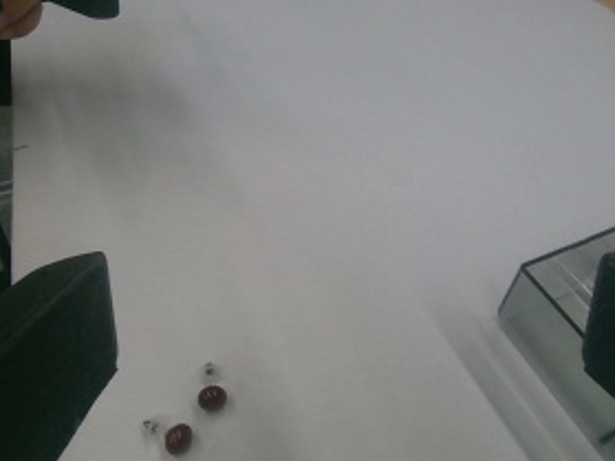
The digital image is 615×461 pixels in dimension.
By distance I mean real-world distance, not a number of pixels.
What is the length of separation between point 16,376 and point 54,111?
31.2cm

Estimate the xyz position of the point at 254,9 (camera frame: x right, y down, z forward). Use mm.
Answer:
(-47, -197, 427)

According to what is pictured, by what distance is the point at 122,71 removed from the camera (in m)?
0.357

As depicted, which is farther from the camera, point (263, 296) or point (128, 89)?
point (128, 89)

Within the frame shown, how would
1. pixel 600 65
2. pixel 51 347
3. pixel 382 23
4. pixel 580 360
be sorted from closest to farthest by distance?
pixel 51 347 → pixel 580 360 → pixel 600 65 → pixel 382 23

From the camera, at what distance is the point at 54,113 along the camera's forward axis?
321 mm

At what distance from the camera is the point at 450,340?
216mm

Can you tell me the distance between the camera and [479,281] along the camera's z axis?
238mm

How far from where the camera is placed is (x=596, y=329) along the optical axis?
85 millimetres

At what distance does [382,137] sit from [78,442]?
236 mm

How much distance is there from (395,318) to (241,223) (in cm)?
9.6

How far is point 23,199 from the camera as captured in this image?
0.267 m

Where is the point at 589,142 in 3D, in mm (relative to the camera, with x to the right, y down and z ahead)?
(181, -57, 312)

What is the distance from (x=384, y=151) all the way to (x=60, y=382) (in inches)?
10.19

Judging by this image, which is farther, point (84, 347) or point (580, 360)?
point (580, 360)

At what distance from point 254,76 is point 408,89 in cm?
11.4

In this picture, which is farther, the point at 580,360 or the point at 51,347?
the point at 580,360

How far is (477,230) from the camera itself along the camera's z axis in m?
0.261

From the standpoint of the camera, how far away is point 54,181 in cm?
27.7

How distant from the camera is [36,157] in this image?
0.291 m

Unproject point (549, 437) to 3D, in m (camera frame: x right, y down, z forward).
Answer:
(0.095, 0.082, 0.189)

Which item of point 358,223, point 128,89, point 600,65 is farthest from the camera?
point 600,65
